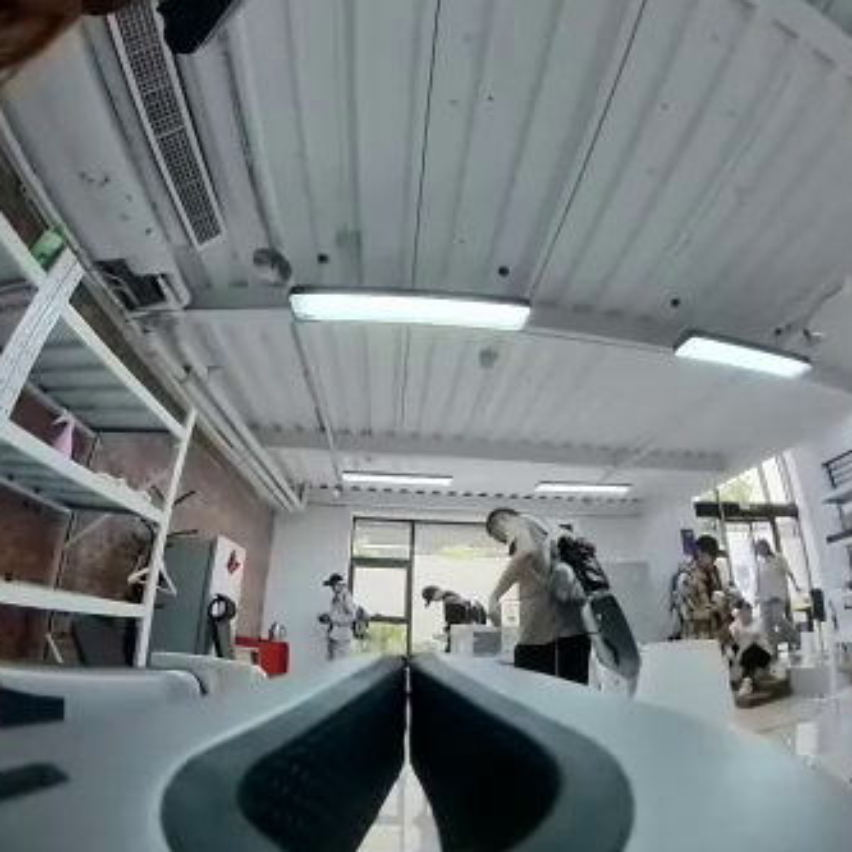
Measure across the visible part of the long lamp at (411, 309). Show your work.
Physical size ≈ 123.7 cm
Edges: (289, 303), (530, 316)
Size in the image = √((530 - 289)² + (316 - 303)²) = 241 px
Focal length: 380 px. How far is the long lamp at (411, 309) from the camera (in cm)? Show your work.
Depth = focal length · physical size / size in the image = 380 · 123.7 / 241 = 195.0 cm
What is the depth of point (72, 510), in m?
1.679
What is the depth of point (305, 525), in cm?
558.6
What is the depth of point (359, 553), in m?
5.527
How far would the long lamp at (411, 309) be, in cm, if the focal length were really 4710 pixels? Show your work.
Depth = focal length · physical size / size in the image = 4710 · 123.7 / 241 = 2417.5 cm
